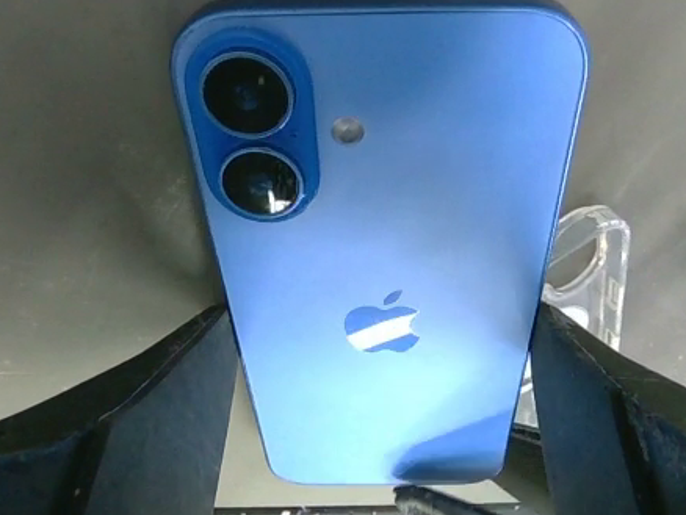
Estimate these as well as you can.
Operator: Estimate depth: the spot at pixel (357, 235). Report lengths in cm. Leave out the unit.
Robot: 12.2
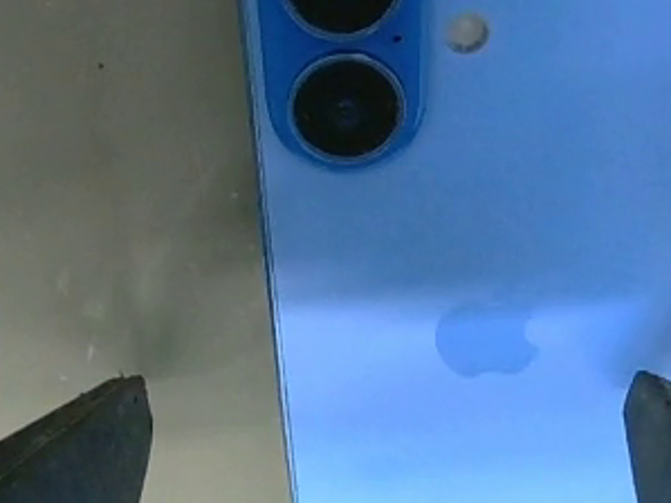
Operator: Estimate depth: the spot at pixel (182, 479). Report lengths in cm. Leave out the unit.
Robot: 17.0
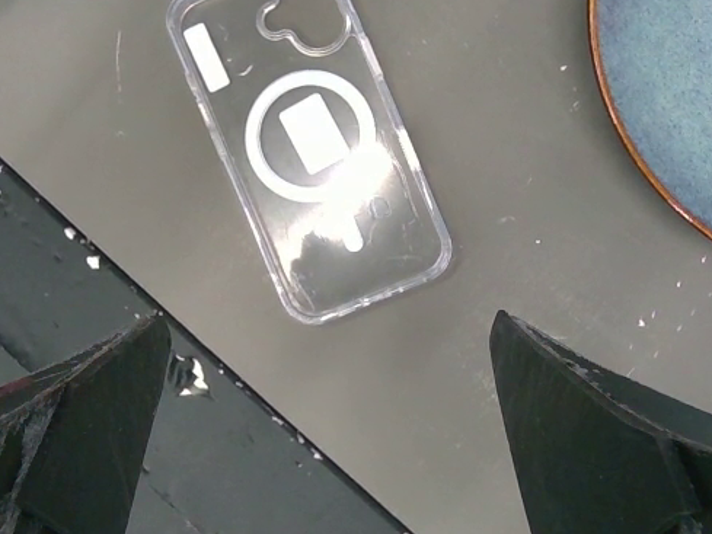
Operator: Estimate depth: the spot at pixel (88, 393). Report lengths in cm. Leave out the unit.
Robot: 10.1
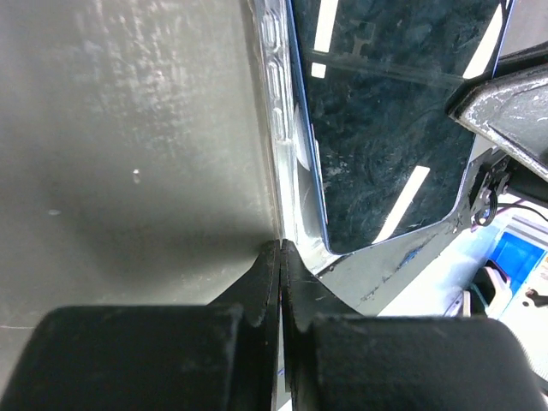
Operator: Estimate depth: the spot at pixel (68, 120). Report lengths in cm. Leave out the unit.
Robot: 7.2
